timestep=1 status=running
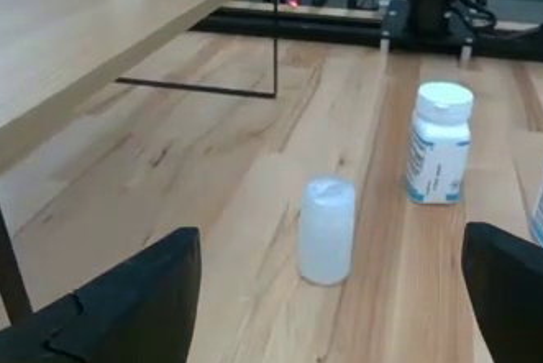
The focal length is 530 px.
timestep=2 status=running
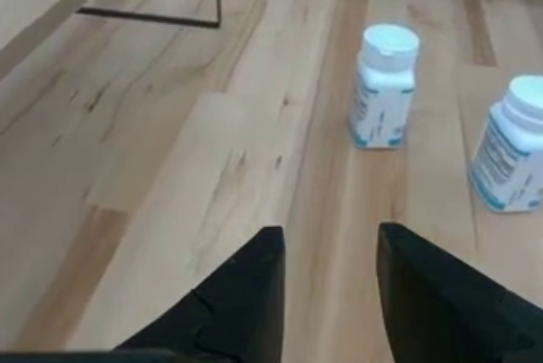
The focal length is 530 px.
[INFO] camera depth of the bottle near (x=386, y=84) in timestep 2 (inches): 14.7
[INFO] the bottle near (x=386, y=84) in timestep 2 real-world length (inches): 3.6
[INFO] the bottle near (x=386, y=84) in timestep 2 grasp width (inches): 1.6
